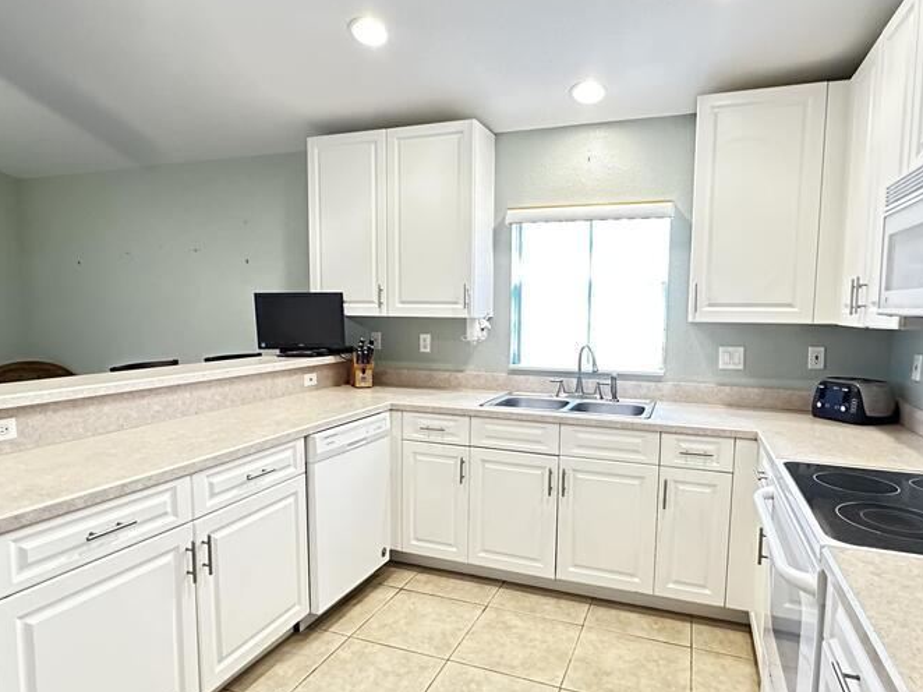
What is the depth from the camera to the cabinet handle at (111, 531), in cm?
158.0
